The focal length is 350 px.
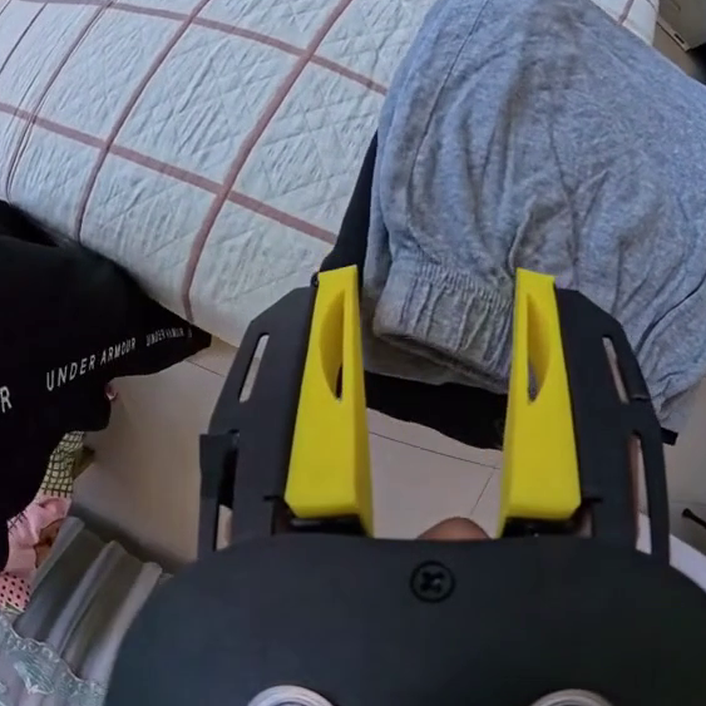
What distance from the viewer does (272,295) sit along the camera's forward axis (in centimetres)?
35.1

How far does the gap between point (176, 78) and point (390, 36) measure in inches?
9.84

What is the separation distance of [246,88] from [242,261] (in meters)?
0.188

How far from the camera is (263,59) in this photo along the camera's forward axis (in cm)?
30.2

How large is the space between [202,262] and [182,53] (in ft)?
0.822

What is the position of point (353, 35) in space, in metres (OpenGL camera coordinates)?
(-0.023, 0.356, -0.301)

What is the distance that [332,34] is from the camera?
0.985ft

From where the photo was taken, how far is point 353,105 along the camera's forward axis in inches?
12.49

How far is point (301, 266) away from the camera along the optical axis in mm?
345

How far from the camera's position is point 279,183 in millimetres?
329

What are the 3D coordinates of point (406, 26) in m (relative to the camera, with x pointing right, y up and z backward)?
(0.039, 0.380, -0.298)

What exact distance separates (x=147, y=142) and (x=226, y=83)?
4.14 inches

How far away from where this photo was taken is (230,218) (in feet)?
1.101

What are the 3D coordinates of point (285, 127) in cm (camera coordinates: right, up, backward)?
(-8.1, 22.7, -31.8)

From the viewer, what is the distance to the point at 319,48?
303 mm

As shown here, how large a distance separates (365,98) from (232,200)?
17.6cm

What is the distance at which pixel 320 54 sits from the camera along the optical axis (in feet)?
1.000
